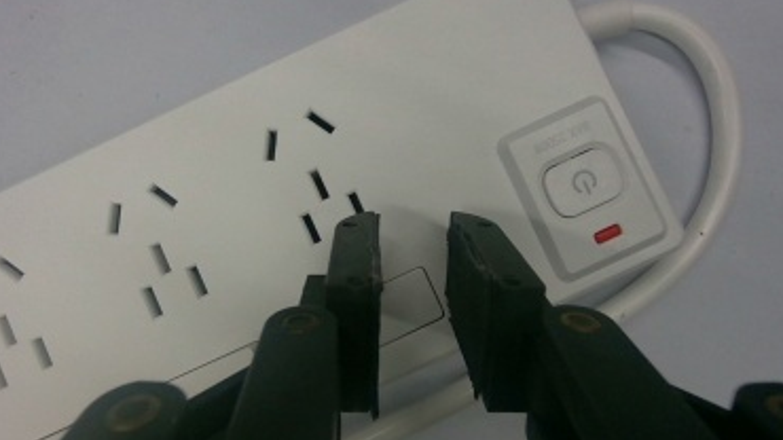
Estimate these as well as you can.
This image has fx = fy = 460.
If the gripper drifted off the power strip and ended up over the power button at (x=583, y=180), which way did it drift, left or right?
right
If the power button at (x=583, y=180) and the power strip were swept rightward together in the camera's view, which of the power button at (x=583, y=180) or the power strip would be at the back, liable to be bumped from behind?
the power strip
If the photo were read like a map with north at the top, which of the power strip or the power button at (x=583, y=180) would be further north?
the power button
